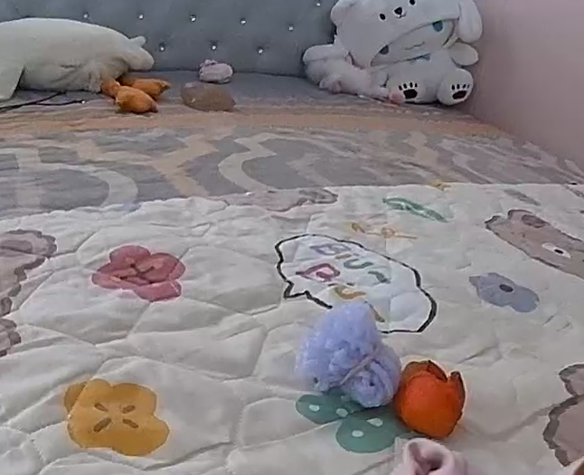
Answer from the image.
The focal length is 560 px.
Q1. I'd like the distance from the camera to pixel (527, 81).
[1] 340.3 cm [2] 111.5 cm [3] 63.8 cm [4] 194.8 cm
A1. [4]

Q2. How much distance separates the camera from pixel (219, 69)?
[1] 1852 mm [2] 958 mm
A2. [1]

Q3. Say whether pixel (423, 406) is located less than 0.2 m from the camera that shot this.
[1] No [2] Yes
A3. [1]

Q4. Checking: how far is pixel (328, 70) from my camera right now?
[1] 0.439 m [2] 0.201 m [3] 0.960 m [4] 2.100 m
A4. [4]

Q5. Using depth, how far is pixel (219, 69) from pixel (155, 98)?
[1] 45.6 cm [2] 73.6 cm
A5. [1]

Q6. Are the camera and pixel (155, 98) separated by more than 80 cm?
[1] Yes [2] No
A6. [1]

